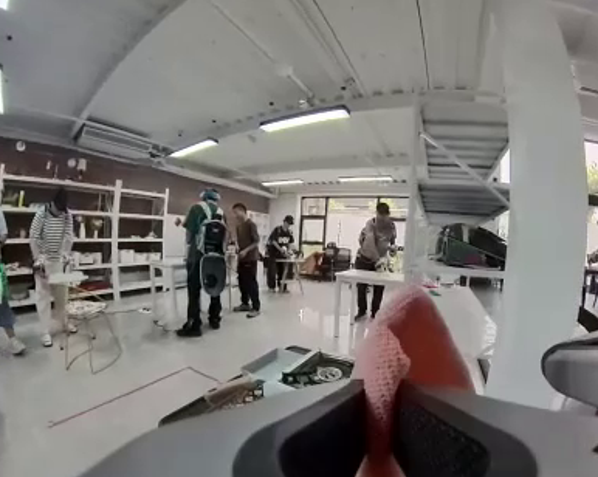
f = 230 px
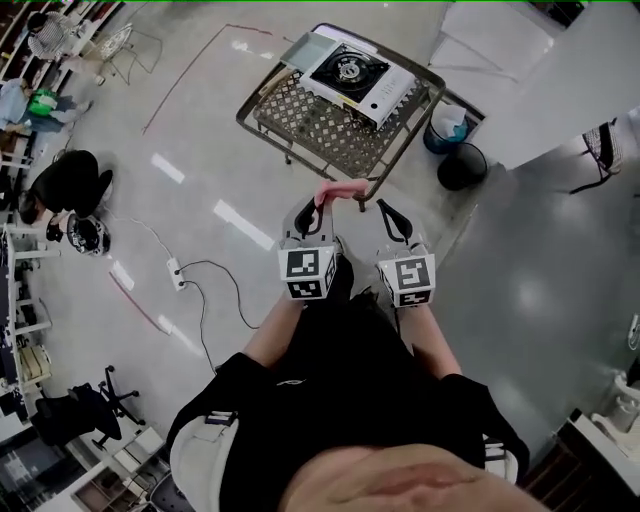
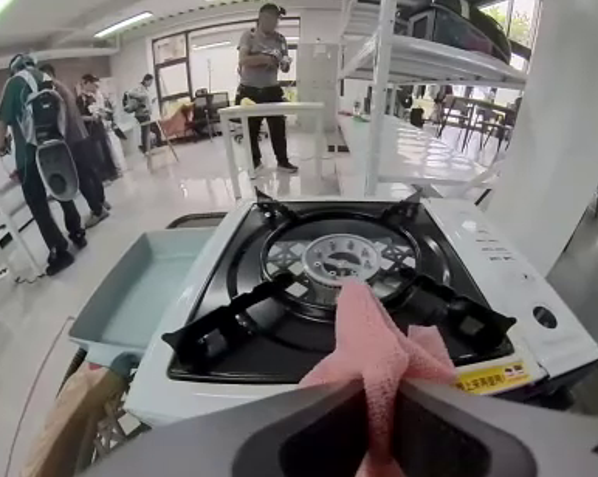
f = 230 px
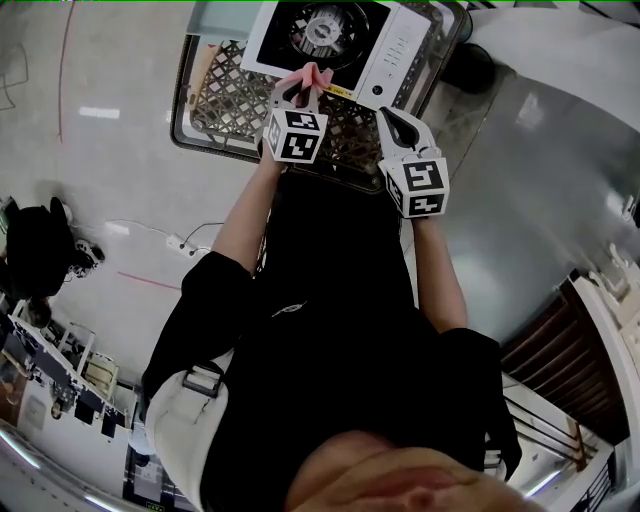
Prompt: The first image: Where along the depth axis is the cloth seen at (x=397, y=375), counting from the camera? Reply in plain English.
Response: The camera is 0.08 m from the cloth seen at (x=397, y=375).

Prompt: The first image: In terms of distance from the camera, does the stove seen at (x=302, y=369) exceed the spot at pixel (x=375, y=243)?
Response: no

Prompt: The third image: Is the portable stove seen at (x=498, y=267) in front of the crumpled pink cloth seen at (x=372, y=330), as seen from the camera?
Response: no

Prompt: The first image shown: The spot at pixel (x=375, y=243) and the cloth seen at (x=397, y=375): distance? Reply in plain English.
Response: ~3.04 m

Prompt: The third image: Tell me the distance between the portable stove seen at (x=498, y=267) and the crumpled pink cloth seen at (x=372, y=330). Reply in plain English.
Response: Around 0.16 m, point to point.

